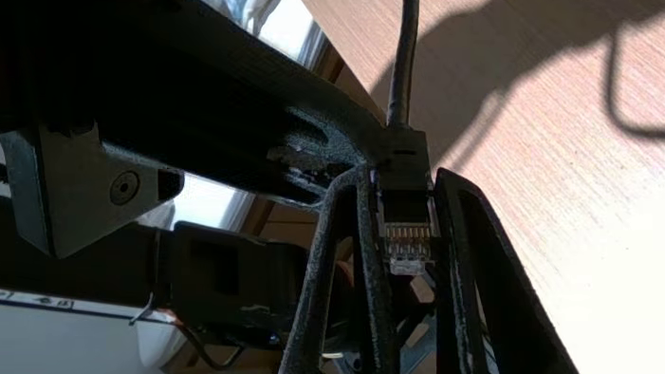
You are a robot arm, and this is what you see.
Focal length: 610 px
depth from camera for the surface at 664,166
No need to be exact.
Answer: I'd say 31 cm.
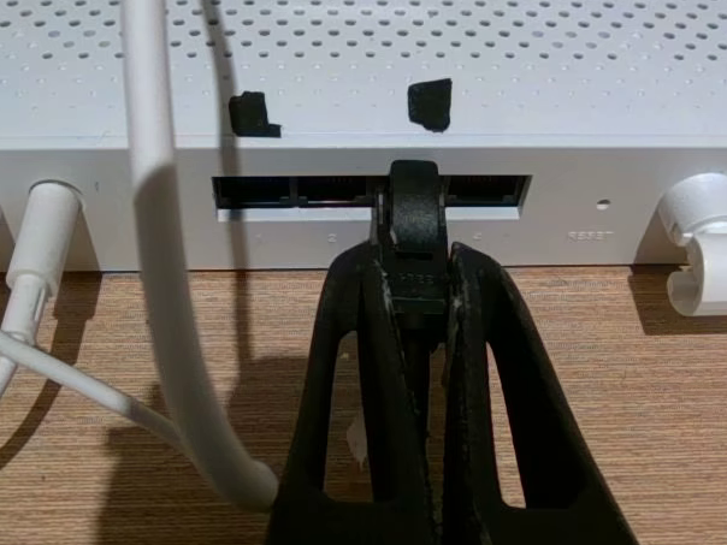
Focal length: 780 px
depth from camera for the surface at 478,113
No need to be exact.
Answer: I'd say 13 cm.
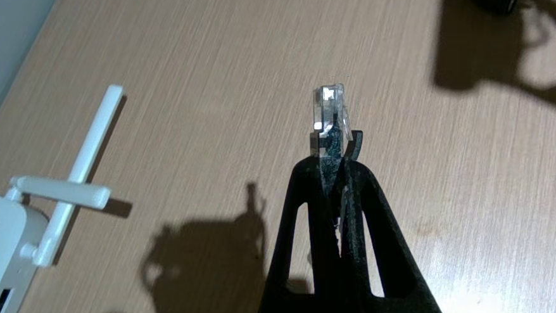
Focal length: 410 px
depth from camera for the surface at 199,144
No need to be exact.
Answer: I'd say 33 cm.
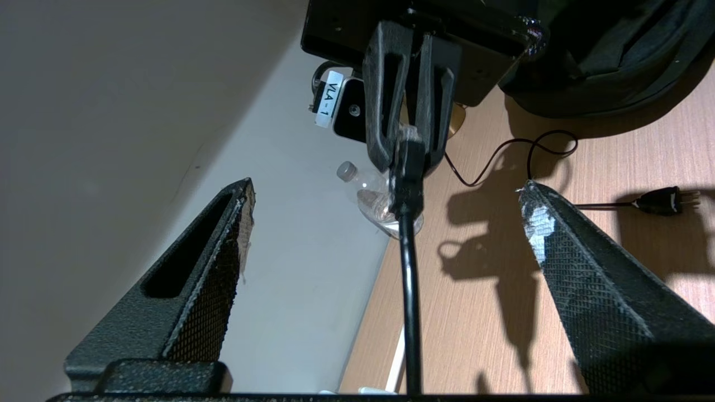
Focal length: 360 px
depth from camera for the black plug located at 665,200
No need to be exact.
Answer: I'd say 39 cm.
